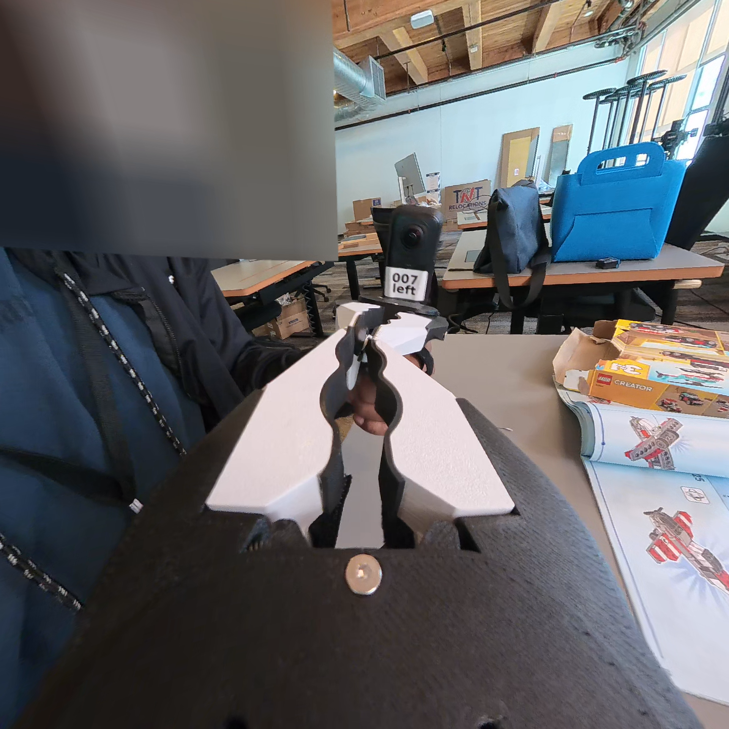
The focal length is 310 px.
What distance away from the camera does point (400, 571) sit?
0.051 metres

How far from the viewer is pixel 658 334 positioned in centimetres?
46.8

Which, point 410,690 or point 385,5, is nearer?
point 410,690

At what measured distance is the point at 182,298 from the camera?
0.303 meters

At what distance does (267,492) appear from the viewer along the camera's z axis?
2.62 inches

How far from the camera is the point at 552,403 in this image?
1.437 ft

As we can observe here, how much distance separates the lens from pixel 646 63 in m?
4.834

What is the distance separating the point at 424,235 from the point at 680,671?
13.75 inches

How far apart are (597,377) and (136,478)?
531 mm

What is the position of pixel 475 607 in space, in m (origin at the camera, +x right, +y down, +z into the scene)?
(0.017, 0.038, 0.047)

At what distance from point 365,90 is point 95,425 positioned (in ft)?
20.281

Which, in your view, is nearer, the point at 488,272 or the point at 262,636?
the point at 262,636

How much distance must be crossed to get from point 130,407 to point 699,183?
1.724 metres

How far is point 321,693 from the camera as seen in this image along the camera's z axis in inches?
1.54

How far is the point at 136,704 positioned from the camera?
3.8 cm

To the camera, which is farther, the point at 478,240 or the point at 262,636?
the point at 478,240

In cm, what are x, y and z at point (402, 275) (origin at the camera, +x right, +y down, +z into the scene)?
(3.5, -8.3, 28.3)
